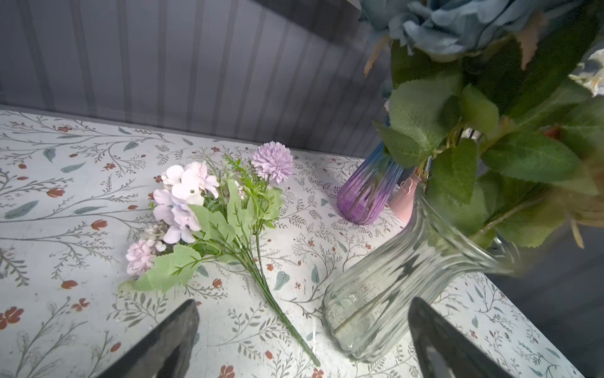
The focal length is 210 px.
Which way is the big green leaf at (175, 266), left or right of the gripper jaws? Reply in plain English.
In this image, the big green leaf at (175, 266) sits on the gripper's left.
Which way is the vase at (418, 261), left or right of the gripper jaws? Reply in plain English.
In this image, the vase at (418, 261) sits on the gripper's right.
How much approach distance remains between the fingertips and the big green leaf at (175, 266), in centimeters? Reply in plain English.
The big green leaf at (175, 266) lies ahead of the gripper tips, along the gripper axis, by 11.3 cm.
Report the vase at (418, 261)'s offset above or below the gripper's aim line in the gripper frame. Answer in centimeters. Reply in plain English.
The up/down move of the end effector in its own frame that lines it up with the vase at (418, 261) is 6.1 cm down.
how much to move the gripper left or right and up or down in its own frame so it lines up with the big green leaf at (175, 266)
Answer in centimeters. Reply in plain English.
The sideways and vertical offset from the gripper's axis to the big green leaf at (175, 266) is 13.8 cm to the left and 8.8 cm down.
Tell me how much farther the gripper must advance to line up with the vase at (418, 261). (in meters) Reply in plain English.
The along-axis distance from the fingertips to the vase at (418, 261) works out to 0.089 m.
